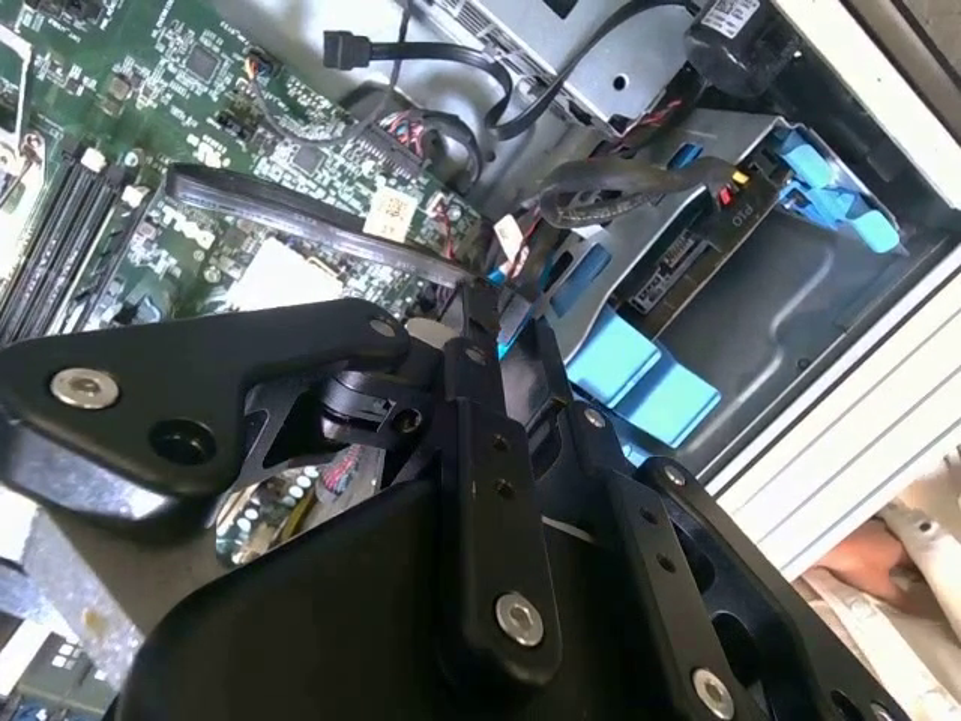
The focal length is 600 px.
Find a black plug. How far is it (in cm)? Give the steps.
Location: (346, 48)
Opposite edges: (323, 51), (371, 51)
Span in the image = 371 - 323 = 48 px
True span ≈ 1.9 cm
Depth = focal length × true span / span in the image = 600 × 1.9 / 48 = 23.8 cm
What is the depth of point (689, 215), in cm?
18.6
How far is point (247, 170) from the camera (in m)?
0.28
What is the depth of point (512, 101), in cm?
29.3
